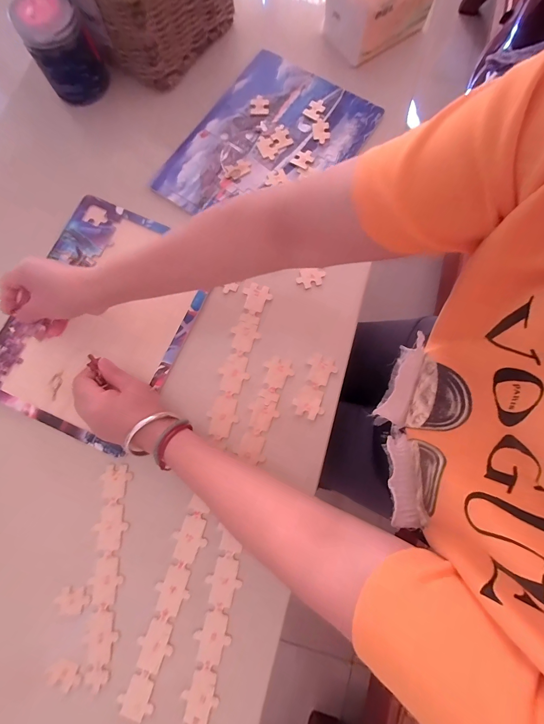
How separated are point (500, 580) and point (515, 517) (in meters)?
0.036

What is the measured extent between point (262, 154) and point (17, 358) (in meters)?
0.430

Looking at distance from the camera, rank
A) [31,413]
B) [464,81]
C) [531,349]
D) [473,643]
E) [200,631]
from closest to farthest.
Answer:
[473,643] < [531,349] < [200,631] < [31,413] < [464,81]

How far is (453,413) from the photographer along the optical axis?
257 millimetres

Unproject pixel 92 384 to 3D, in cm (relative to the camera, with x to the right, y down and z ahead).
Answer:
(-19.0, 2.3, 33.7)

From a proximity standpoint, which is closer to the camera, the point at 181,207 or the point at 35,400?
the point at 35,400

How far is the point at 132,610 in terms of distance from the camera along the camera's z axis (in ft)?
1.144

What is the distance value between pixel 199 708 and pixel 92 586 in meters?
0.167

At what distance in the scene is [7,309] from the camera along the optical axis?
368 millimetres

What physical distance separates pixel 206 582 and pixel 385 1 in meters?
0.770

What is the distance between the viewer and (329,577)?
8.90 inches

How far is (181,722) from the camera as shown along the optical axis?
32.7 centimetres

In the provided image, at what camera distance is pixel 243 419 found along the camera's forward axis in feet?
1.261

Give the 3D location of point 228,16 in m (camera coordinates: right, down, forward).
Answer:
(-0.068, -0.535, 0.492)

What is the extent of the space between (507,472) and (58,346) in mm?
481

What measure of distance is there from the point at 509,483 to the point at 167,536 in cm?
33.6

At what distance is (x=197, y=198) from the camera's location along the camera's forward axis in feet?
1.449

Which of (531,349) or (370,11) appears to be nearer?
(531,349)

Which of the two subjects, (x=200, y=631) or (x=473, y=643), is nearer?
(x=473, y=643)

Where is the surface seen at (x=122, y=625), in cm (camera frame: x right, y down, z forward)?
(-16.3, 28.8, 34.7)

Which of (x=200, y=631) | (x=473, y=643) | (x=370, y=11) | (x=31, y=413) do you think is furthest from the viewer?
(x=370, y=11)

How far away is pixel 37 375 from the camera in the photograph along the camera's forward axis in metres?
0.401

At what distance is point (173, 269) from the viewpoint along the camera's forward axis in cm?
32.3
